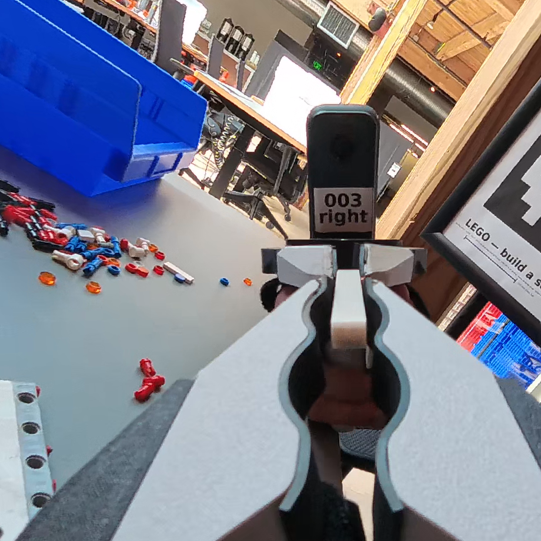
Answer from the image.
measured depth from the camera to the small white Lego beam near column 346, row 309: 125 millimetres
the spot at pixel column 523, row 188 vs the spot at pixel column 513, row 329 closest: The spot at pixel column 523, row 188
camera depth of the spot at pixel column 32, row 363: 227 millimetres
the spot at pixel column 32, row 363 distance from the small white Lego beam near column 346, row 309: 163 millimetres
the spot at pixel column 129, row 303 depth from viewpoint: 316 millimetres
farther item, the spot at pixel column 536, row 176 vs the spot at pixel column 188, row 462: The spot at pixel column 536, row 176
